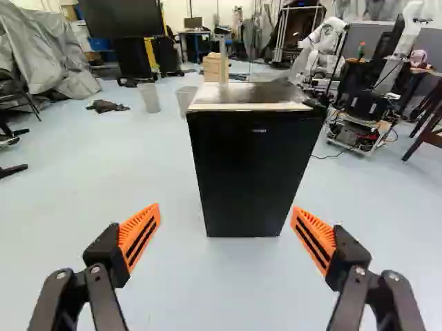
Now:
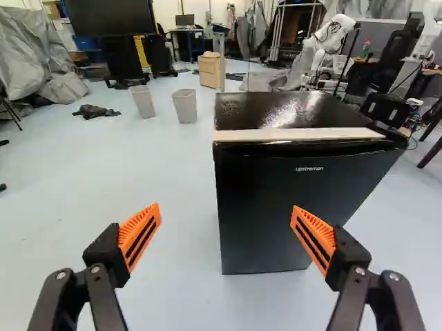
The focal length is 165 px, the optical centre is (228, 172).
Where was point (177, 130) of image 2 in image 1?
[179, 124]
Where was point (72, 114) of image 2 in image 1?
[86, 108]
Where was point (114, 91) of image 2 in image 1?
[124, 89]
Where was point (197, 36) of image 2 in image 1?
[204, 38]
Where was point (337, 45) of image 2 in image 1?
[331, 46]
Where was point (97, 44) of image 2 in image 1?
[110, 45]
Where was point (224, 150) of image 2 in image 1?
[195, 115]
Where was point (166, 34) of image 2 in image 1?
[174, 36]
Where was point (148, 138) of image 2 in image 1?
[152, 130]
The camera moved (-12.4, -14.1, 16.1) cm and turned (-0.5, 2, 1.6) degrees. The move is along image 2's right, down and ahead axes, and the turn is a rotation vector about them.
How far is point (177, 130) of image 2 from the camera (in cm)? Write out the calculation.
Match in image 1: (179, 124)
Lens distortion: small
With the camera's turn undone = (179, 124) rotated by (0.5, -2, -1.6) degrees = (171, 123)
Shift in y = 123 - 130 = -7 px, too small to triangulate
Depth by eye ≈ 208.1 cm
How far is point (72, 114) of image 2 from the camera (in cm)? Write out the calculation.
Match in image 1: (86, 108)
Lens distortion: small
With the camera's turn undone = (86, 108) rotated by (0.5, -2, -1.6) degrees = (73, 108)
Shift in y = 108 - 114 = -6 px, too small to triangulate
Depth by eye ≈ 256.1 cm
